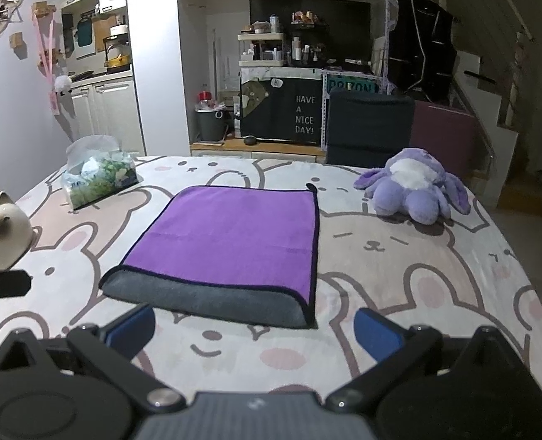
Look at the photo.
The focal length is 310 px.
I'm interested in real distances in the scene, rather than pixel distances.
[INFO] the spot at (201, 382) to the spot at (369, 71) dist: 2.36 m.
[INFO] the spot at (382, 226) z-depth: 0.54 m.
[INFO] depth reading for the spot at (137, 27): 1.86 m.
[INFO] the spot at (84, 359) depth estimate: 0.07 m.
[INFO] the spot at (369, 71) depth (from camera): 2.08 m.
